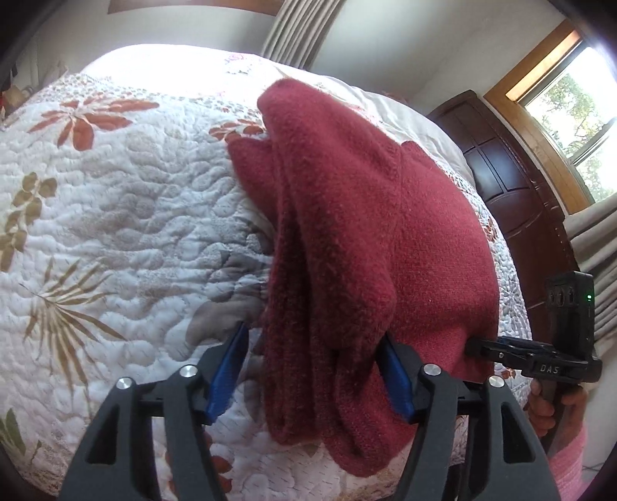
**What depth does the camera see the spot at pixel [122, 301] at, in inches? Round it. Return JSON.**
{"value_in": 5}

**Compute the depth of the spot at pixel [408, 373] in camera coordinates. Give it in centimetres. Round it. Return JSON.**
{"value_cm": 7}

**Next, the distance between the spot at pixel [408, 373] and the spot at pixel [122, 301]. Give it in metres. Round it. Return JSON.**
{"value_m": 0.16}

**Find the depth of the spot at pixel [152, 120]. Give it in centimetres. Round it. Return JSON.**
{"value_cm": 17}

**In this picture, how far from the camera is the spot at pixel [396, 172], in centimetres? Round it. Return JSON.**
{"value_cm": 15}

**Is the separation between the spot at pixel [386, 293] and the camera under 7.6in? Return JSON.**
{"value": true}

